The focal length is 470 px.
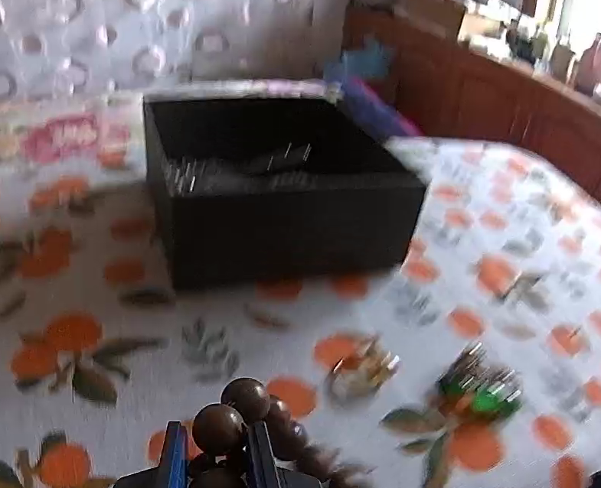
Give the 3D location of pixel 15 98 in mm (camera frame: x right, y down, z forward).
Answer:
(-1161, -672, 1676)

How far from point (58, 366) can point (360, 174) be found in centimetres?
20.1

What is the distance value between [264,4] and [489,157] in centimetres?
182.1

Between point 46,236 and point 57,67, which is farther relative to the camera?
point 57,67

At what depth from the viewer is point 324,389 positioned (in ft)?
0.61

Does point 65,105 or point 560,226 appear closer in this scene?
point 560,226

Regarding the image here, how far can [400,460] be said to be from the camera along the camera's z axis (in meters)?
0.17

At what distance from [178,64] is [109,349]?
79.34 inches

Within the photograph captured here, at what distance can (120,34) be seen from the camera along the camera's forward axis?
1760 mm

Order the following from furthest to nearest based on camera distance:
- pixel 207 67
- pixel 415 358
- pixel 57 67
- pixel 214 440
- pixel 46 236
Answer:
pixel 207 67 → pixel 57 67 → pixel 46 236 → pixel 415 358 → pixel 214 440

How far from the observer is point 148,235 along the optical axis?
0.25 m

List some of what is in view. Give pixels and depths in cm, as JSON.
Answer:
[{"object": "black box", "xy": [279, 205], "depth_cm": 20.6}, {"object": "wooden cabinet", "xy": [562, 136], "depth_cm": 129.0}]

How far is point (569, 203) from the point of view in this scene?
0.41m

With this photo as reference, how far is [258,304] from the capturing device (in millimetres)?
222

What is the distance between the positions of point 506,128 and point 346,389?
1553mm

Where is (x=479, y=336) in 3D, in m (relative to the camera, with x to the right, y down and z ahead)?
(0.094, 0.044, 0.230)

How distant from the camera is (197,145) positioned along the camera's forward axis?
301 mm

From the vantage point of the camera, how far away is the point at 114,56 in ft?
5.90
